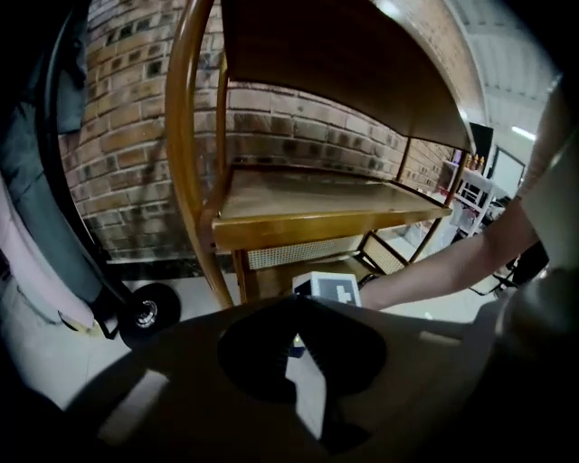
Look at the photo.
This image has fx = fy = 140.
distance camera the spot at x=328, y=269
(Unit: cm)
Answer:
approximately 60.3 cm
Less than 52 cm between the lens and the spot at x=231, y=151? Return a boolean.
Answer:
true
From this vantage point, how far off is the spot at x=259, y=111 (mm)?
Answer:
approximately 286 mm
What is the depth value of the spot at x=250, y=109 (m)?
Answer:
approximately 0.276 m
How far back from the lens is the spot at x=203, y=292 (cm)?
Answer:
approximately 46.3 cm
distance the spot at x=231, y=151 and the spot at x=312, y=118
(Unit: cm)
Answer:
approximately 25.6 cm
